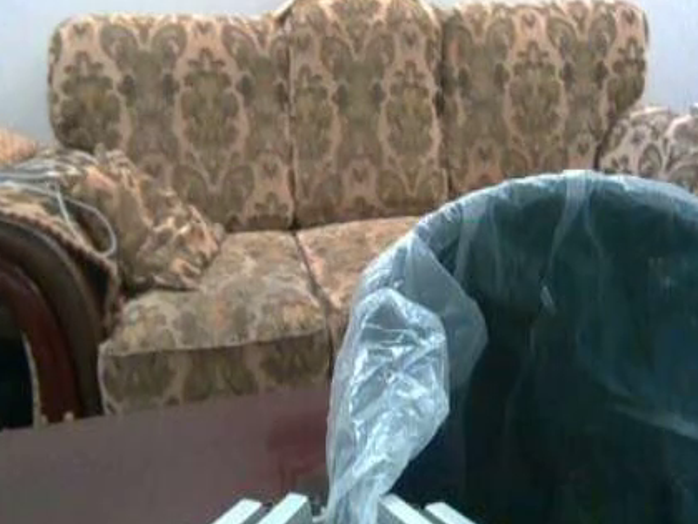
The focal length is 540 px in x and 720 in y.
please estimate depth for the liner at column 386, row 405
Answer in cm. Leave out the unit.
19.6
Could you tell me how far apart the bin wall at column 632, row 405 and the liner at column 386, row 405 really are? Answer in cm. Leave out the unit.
15.6
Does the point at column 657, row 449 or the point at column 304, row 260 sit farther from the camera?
point at column 304, row 260
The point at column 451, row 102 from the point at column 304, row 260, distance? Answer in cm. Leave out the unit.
70.4
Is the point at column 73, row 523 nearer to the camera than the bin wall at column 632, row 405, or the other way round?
bin wall at column 632, row 405
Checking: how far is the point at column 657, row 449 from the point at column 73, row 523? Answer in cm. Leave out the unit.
62.3
